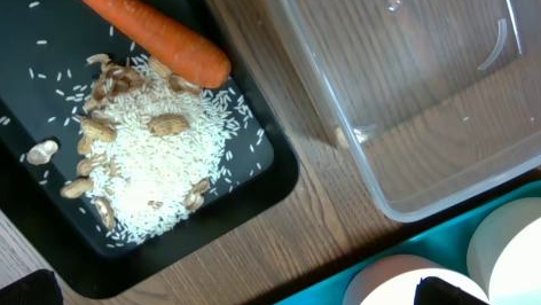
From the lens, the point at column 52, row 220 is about 26.8 centimeters away.
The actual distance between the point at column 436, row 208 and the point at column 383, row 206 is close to 3.2 centimeters.
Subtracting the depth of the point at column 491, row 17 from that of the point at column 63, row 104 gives -4.1 centimeters.
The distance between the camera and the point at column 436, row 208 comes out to 21.5 centimeters.
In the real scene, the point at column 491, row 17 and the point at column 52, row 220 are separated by 36.6 centimeters, point to point.
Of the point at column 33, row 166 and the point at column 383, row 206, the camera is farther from the point at column 33, row 166.
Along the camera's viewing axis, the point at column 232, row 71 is 26.8 centimeters out.
